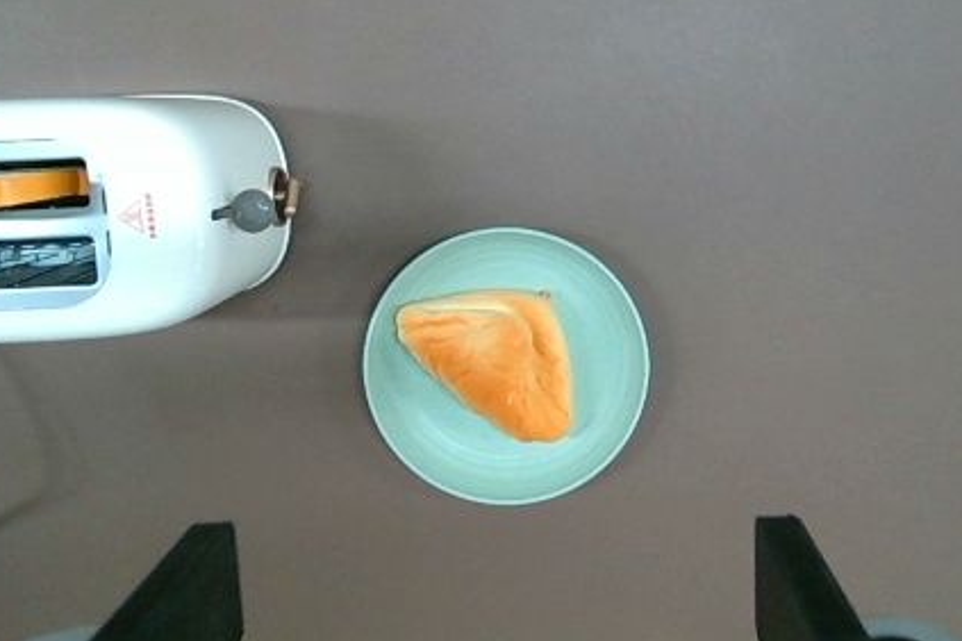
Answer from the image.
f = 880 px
Q: Is the triangular pastry's width bigger than 4 cm? Answer yes or no.
A: yes
Q: Which object has the greater depth, the green plate or the cream-white toaster?
A: the green plate
Q: More than 11 cm wide: is that true of the green plate? Answer yes or no.
A: yes
Q: Depth estimate for the toaster button, please.
A: about 49.3 cm
Q: Measure the straight-line distance from the cream-white toaster at (164, 262) to the green plate at (608, 426).
A: about 32.1 cm
